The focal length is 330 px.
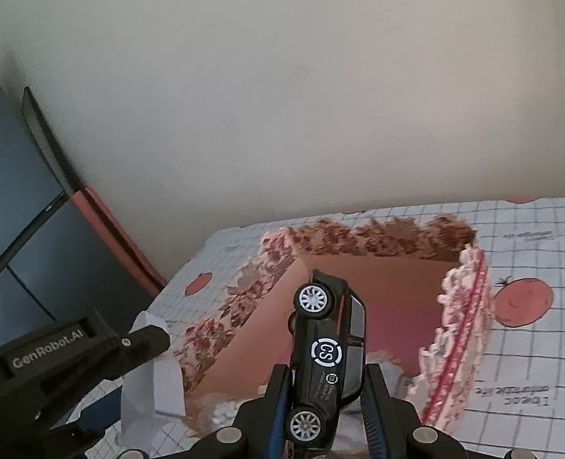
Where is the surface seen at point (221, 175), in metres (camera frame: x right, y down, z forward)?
(-0.154, -0.138, 0.810)

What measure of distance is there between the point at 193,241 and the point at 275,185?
0.47 m

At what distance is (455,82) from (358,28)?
0.17 metres

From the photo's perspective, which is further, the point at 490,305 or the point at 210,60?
the point at 210,60

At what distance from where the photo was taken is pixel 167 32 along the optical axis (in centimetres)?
61.8

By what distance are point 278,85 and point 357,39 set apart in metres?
0.18

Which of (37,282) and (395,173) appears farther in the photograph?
(37,282)

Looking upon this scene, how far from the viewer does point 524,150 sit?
0.40m

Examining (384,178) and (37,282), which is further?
(37,282)

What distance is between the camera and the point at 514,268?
0.29 meters

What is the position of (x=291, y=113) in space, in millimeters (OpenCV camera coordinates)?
(13, -224, 597)

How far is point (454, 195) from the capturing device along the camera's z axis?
51.1 centimetres

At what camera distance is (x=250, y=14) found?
0.51 metres

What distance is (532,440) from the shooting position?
0.15 metres

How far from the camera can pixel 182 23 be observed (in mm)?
587

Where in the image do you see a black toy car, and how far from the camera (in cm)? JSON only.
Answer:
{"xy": [327, 359], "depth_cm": 9.9}

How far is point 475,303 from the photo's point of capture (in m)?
0.21

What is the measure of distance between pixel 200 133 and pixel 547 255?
2.421ft
